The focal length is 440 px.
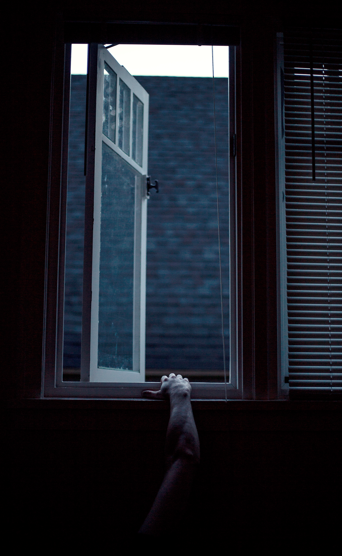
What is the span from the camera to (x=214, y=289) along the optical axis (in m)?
4.56

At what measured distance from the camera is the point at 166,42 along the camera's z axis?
5.93 feet

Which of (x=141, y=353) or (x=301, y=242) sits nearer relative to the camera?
(x=301, y=242)

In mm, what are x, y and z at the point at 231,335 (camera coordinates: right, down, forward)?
(241, 230, 1750)

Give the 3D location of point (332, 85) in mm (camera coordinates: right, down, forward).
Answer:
(649, -775, 1756)

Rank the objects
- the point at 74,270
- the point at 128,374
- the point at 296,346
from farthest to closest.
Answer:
the point at 74,270
the point at 128,374
the point at 296,346

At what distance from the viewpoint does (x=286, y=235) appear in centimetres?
171

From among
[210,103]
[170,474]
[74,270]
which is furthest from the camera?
[210,103]

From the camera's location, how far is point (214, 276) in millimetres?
4629

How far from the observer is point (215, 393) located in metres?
1.70

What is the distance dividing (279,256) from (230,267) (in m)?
0.20

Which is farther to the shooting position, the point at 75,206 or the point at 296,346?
the point at 75,206

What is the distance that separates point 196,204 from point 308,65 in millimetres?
3030

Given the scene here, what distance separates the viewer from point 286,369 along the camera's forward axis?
1.70 metres

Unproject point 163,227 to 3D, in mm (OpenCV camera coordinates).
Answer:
(-83, -548, 4746)

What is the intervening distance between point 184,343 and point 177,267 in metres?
0.81

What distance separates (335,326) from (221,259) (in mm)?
3371

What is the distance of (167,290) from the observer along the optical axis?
14.9 feet

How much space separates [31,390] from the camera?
1.62m

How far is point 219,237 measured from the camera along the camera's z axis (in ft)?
5.98

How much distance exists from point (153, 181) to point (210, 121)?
1.27 metres

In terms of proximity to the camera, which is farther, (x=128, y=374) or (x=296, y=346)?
(x=128, y=374)

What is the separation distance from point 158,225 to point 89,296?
307 cm
